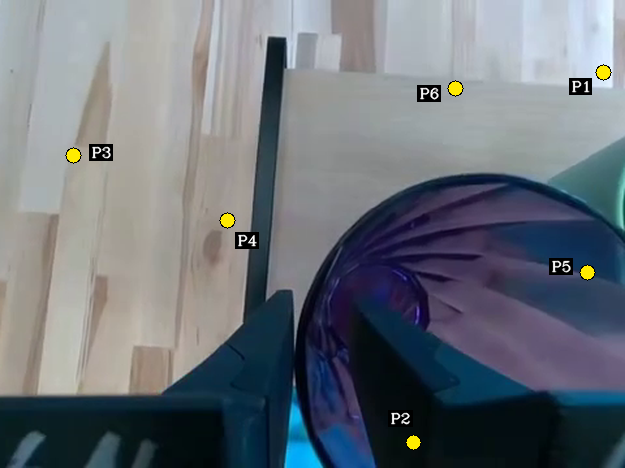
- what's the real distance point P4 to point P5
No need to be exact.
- 13 in
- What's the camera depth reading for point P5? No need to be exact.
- 5 in
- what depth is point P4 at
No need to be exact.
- 16 in
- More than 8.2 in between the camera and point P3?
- Yes
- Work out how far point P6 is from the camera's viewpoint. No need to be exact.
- 11 in
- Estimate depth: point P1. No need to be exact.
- 17 in
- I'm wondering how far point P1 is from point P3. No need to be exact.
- 21 in
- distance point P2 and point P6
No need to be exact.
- 10 in
